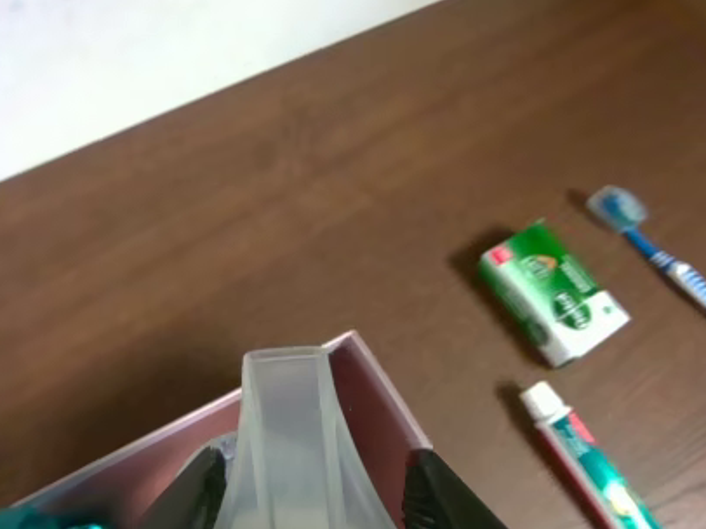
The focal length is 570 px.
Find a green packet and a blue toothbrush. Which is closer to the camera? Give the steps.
Green packet: at (567, 312), depth ≈ 35.7 cm
Blue toothbrush: at (618, 207), depth ≈ 41.8 cm
Depths: 35.7 < 41.8
Closer: green packet
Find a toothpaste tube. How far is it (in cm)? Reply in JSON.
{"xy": [609, 498], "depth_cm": 31.6}
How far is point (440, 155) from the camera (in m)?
0.444
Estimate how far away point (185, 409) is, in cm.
32.5
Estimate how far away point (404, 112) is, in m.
0.461
